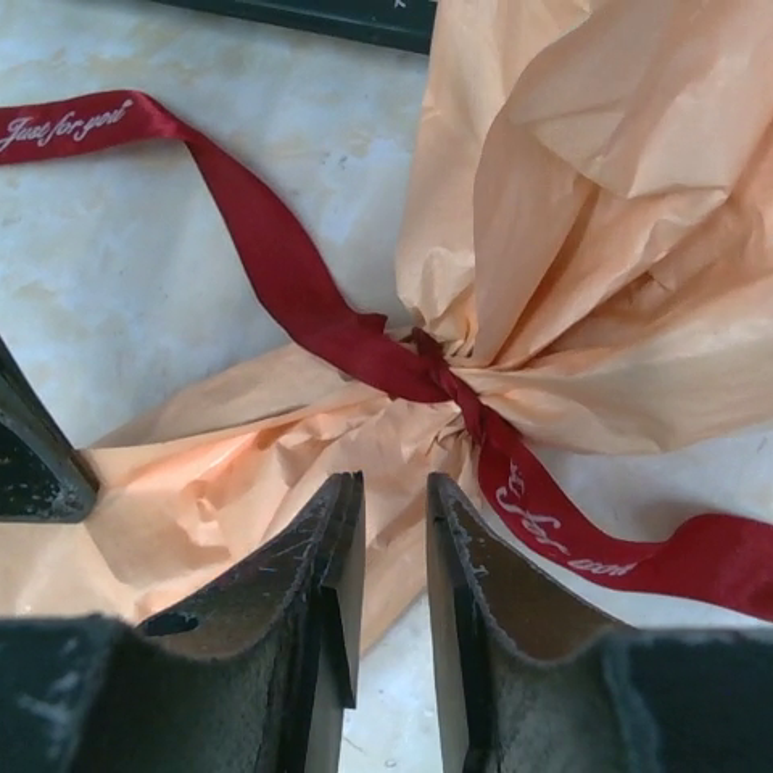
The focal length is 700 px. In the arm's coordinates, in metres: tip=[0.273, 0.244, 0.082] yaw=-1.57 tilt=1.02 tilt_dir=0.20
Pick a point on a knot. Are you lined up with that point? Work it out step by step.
Knot: at (458, 393)
Spot straight below the gripper: (464, 483)
Error right in the image ≈ 0.007 m
Error up in the image ≈ 0.024 m
Image right, in the arm's axes = (cos(yaw), sin(yaw)) = (cos(-1.57), sin(-1.57)) = (0.001, -1.000)
Image up, in the arm's axes = (-sin(yaw), cos(yaw)) = (1.000, 0.001)
Move = error right × image right + error up × image up = 0.007 × (0.001, -1.000) + 0.024 × (1.000, 0.001) = (0.024, -0.007) m
Goal = tip + move = (0.273, 0.244) + (0.024, -0.007) = (0.297, 0.237) m
Length of the move = √(0.024² + (-0.007)²) = 0.025 m
Lined up (within 0.02 m)? 0.025 ≥ 0.02, so no
